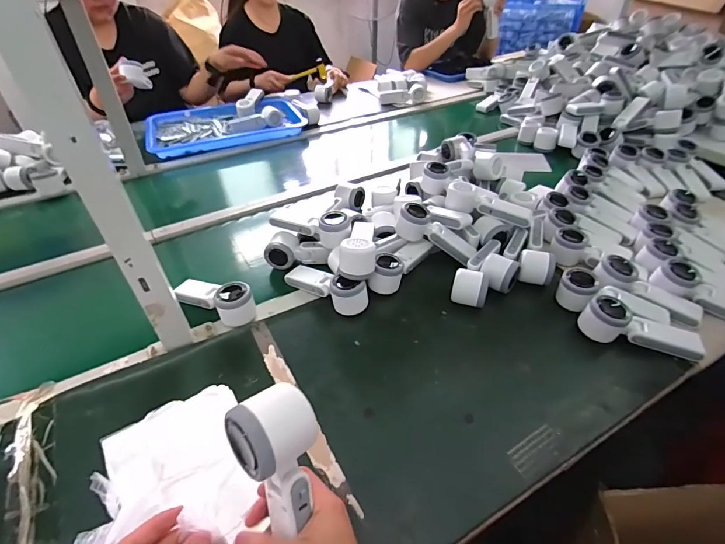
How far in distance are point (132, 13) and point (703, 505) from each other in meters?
2.10

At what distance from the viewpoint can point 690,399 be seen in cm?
101.6

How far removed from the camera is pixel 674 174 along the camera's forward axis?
0.92 meters

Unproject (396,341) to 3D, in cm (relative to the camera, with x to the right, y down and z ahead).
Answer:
(5.2, 10.8, 61.5)

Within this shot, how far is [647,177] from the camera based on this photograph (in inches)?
36.67

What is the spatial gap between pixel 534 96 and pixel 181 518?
139.8cm

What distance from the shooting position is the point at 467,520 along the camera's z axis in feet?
1.41

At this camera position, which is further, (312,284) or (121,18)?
(121,18)

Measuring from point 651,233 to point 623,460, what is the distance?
2.609ft

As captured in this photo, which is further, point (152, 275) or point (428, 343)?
point (428, 343)

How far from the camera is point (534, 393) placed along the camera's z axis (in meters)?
0.54

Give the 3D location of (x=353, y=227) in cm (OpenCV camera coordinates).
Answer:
(-1.7, -8.2, 73.4)

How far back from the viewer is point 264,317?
66.7cm

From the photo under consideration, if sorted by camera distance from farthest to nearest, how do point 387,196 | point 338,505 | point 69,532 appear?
point 387,196 → point 69,532 → point 338,505

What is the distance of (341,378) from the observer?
572mm

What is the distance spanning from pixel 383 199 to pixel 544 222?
32.9 cm

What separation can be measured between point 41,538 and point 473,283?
62.4 cm

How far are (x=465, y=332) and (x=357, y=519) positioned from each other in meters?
0.31

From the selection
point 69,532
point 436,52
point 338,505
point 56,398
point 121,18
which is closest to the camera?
point 338,505

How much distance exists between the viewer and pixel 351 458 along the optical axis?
484 millimetres

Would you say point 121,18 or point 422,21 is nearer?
point 121,18

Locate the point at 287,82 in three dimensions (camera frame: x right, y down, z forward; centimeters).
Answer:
(-30.0, -75.8, 159.4)

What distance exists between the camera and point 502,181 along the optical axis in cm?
87.7
